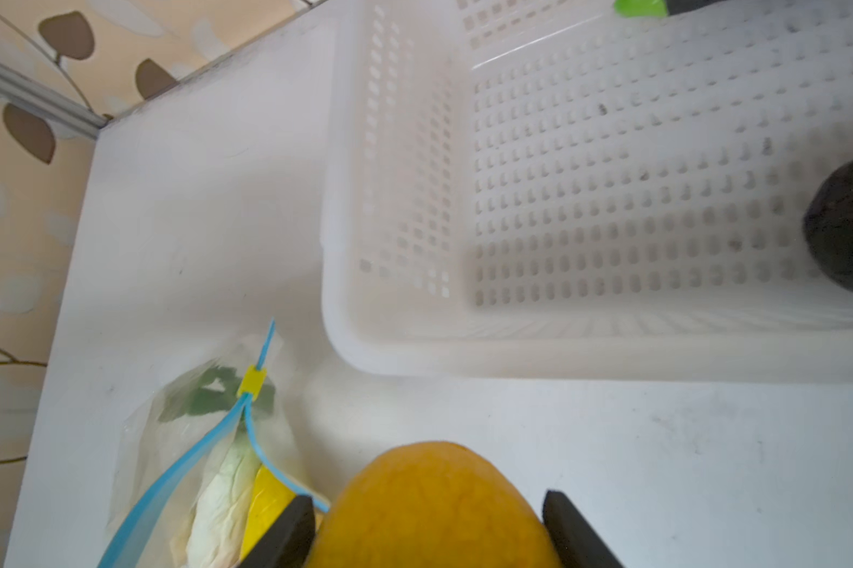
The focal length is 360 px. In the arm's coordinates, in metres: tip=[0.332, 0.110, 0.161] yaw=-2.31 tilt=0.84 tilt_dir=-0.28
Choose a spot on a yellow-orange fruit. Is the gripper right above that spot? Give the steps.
Yellow-orange fruit: at (430, 566)
Where the gripper would land: (424, 514)
Offset right in the picture ≈ 0.013 m
Offset up in the picture ≈ -0.001 m
Picture right, in the arm's axes = (cos(yaw), sin(yaw)) = (cos(-2.31), sin(-2.31)) = (-0.674, -0.739)
Picture up, in the arm's axes = (-sin(yaw), cos(yaw)) = (0.739, -0.674)
Move = offset right · picture right + offset up · picture up = 0.013 · (-0.674, -0.739) + (-0.001) · (0.739, -0.674) = (-0.010, -0.009) m
Goal = tip + move = (0.332, 0.110) + (-0.010, -0.009) = (0.322, 0.101) m
Distance to move = √((-0.010)² + (-0.009)²) = 0.013 m
Lined up (within 0.02 m)? 0.013 < 0.02, so yes
